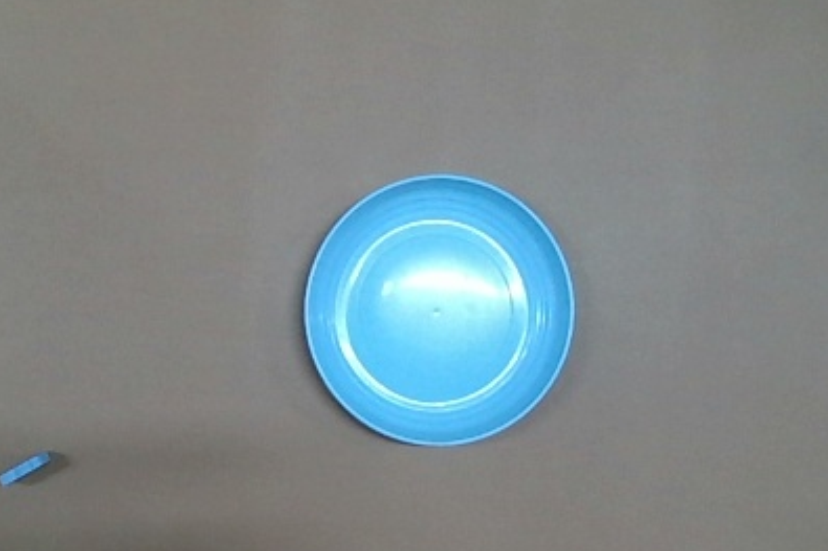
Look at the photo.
Input: would the blue plate be more than 37 cm across
Reply YES or NO.
Output: NO
Input: Guess how far the blue plate is from the lens. Roughly is fine.
Output: In camera coordinates, the blue plate has a depth of 61 cm.
